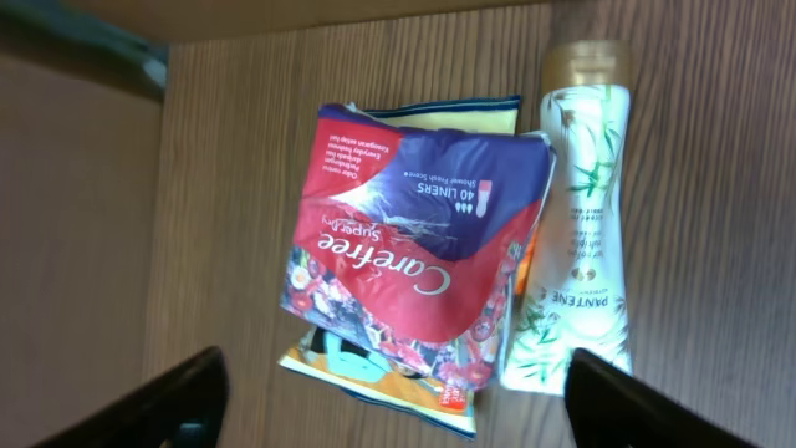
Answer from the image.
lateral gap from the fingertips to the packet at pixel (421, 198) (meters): 0.012 right
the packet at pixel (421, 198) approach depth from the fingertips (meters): 0.117
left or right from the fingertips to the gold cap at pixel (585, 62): right
